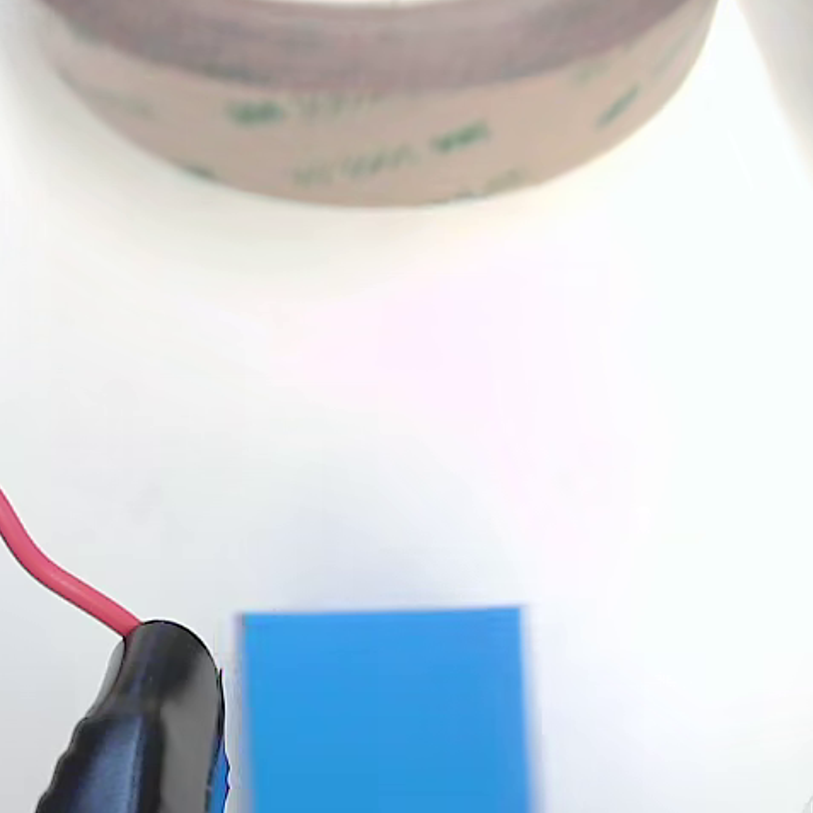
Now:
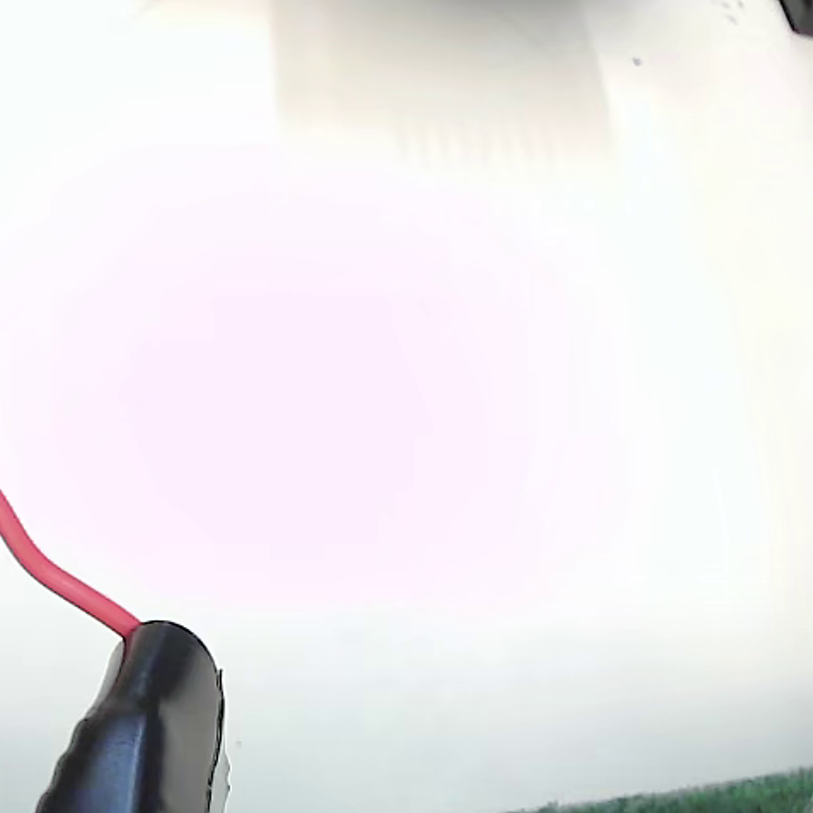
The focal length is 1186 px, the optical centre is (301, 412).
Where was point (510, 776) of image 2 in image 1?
out of view
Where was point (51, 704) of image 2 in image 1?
out of view
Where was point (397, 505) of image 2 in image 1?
out of view
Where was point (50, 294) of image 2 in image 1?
out of view
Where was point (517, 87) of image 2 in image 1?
out of view
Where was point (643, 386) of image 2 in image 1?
out of view
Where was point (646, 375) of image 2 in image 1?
out of view
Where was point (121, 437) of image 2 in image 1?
out of view
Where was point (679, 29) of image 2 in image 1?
out of view
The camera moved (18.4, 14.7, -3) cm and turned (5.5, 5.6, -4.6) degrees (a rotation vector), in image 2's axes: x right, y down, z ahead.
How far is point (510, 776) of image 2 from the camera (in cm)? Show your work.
Match in image 1: out of view, so can't triangulate
Depth: about 22.7 cm
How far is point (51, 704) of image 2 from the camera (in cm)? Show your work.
Match in image 1: out of view, so can't triangulate
Depth: about 22.7 cm
